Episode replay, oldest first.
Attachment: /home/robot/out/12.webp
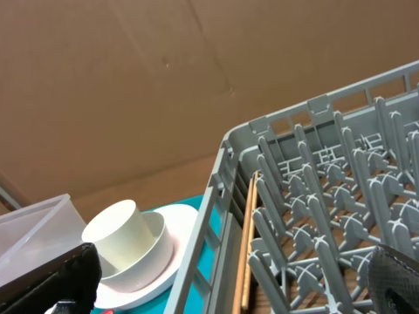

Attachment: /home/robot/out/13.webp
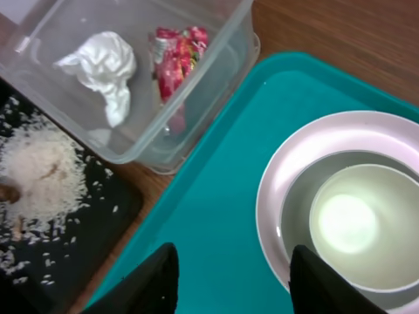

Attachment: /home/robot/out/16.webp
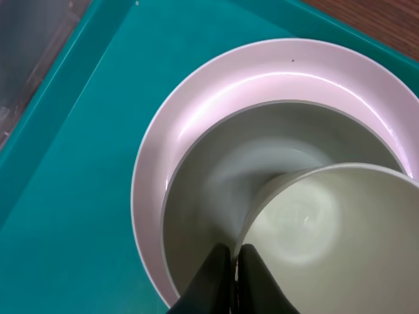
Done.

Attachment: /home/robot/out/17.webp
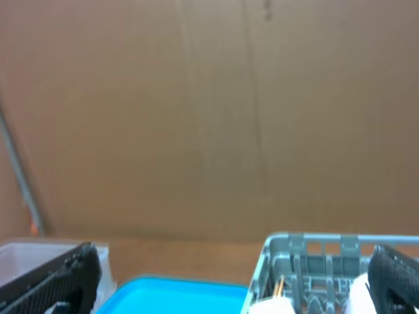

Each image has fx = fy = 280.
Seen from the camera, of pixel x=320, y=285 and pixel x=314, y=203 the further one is pixel x=314, y=203.
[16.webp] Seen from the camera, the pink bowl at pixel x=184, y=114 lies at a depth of 175 mm.
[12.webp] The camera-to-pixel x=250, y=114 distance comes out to 607 mm.
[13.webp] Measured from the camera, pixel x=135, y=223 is 313 mm away.
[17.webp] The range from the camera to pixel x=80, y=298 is 89 mm.
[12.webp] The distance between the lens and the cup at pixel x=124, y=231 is 359 mm.
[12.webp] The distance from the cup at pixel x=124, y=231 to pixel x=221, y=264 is 140 mm.
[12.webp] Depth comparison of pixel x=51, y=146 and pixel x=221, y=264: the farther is pixel x=51, y=146.
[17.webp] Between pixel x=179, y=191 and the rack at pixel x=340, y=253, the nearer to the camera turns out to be the rack at pixel x=340, y=253.
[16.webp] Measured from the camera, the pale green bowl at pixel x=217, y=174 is 158 mm away.
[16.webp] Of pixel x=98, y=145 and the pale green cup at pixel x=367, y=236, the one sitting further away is pixel x=98, y=145.
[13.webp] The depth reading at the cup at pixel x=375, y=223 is 243 mm.
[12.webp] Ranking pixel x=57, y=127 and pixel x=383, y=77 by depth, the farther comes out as pixel x=57, y=127.
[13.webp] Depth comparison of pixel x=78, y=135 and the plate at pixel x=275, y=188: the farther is the plate at pixel x=275, y=188.
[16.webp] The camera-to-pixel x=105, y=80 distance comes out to 195 mm.
